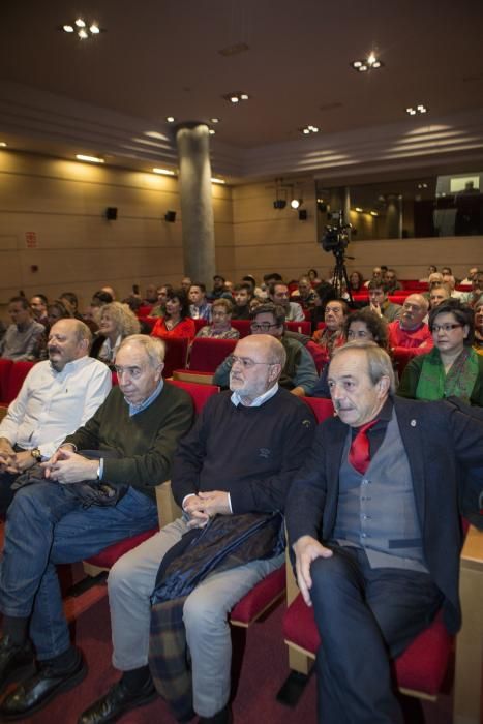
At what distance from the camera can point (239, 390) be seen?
202 centimetres

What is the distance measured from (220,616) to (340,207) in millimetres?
12148

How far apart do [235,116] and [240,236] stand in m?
4.92

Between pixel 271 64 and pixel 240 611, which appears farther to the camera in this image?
pixel 271 64

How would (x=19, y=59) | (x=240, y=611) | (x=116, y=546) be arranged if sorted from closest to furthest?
(x=240, y=611)
(x=116, y=546)
(x=19, y=59)

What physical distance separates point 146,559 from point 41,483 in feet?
1.96

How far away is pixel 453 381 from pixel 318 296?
4814mm

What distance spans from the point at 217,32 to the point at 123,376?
5226 mm

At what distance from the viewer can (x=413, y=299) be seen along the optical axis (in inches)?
151

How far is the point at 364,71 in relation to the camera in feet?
23.1

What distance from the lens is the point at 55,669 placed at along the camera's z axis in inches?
72.1

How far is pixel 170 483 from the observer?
6.59 feet

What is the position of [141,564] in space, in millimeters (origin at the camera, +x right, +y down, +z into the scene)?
(-358, 722, 1752)

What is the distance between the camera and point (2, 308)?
26.6ft

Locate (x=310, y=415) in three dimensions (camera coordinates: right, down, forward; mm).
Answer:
(279, 214, 1975)

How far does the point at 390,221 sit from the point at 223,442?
448 inches

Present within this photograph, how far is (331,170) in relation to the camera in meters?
11.7

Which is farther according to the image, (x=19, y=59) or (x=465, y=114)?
(x=465, y=114)

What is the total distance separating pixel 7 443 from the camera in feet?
8.21

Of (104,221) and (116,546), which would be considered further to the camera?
(104,221)

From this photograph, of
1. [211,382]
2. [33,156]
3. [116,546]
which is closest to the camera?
[116,546]

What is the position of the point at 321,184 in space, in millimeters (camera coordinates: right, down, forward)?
(2011, -4479, 12391)

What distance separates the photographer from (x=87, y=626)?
2152 millimetres
